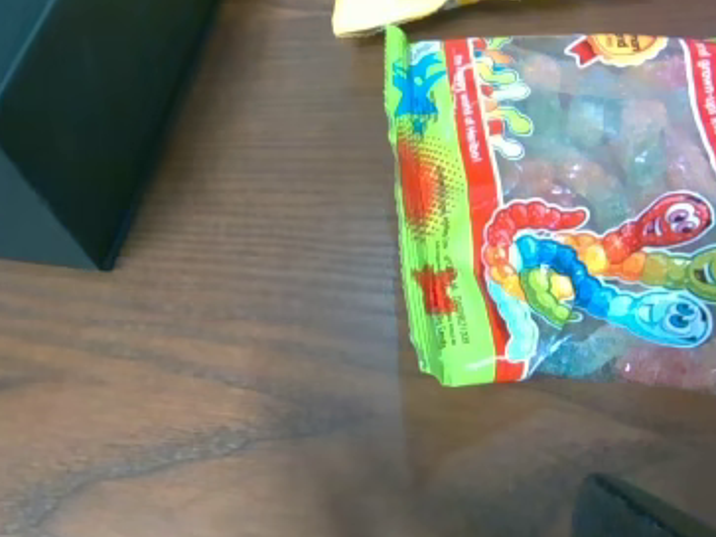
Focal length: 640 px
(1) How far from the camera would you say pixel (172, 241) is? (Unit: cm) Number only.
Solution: 23
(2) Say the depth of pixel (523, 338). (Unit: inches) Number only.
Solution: 7
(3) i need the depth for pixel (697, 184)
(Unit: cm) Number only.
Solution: 20
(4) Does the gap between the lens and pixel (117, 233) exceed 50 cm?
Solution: No
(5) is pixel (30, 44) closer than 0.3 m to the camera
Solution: Yes
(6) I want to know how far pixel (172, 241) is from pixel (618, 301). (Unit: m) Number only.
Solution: 0.15
